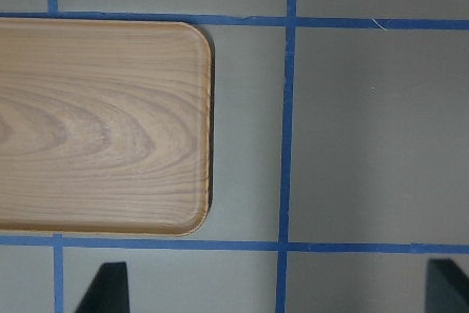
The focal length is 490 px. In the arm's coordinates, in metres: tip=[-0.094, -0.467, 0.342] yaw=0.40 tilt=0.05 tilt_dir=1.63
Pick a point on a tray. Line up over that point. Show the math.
Tray: at (51, 124)
Going straight down, the gripper lands at: (245, 128)
Gap right in the picture: about -0.202 m
Gap up in the picture: about 0.010 m
Picture right, in the arm's axes = (cos(yaw), sin(yaw)) = (cos(0.40), sin(0.40)) = (0.921, 0.389)
Picture up, in the arm's axes = (-sin(yaw), cos(yaw)) = (-0.389, 0.921)
Move = gap right * picture right + gap up * picture up = -0.202 * (0.921, 0.389) + 0.010 * (-0.389, 0.921) = (-0.190, -0.069) m
Target = tip + move = (-0.094, -0.467) + (-0.190, -0.069) = (-0.284, -0.536) m
Length of the move = sqrt((-0.190)^2 + (-0.069)^2) = 0.202 m
Already lined up (within 0.02 m)? 0.202 >= 0.02, so no
